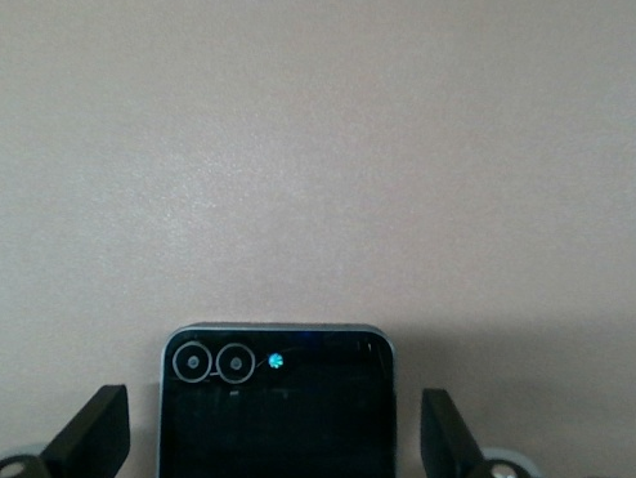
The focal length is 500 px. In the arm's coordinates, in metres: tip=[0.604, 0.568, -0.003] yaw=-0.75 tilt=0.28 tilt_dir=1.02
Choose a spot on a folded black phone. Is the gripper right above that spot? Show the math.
Folded black phone: at (277, 425)
Spot straight below the gripper: (279, 401)
Offset right in the picture ≈ 0.000 m
Offset up in the picture ≈ -0.006 m
Picture right, in the arm's axes = (cos(yaw), sin(yaw)) = (cos(-0.75), sin(-0.75)) = (0.732, -0.682)
Picture up, in the arm's axes = (-sin(yaw), cos(yaw)) = (0.682, 0.732)
Move = offset right × picture right + offset up × picture up = 0.000 × (0.732, -0.682) + (-0.006) × (0.682, 0.732) = (-0.004, -0.004) m
Goal = tip + move = (0.604, 0.568) + (-0.004, -0.004) = (0.600, 0.564) m
Distance to move = √((-0.004)² + (-0.004)²) = 0.006 m
Lined up (within 0.02 m)? 0.006 < 0.02, so yes
